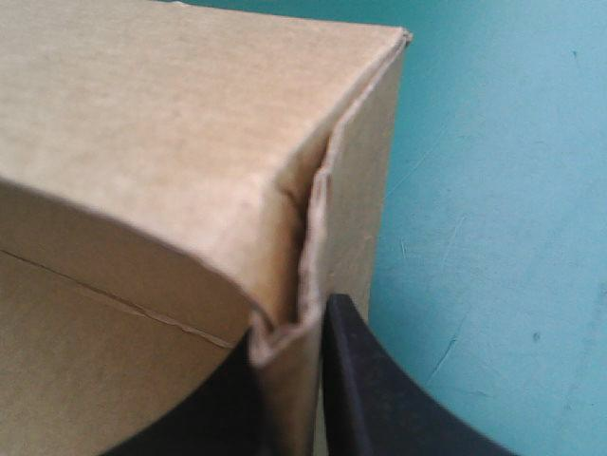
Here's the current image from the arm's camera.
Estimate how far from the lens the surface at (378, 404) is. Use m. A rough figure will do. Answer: 0.07 metres
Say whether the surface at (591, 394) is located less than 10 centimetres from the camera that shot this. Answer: nope
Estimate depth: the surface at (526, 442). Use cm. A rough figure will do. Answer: 20 centimetres
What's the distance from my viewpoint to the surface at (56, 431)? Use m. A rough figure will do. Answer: 0.22 metres
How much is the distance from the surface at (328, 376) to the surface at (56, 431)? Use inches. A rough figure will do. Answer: 7 inches
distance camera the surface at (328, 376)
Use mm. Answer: 99 millimetres
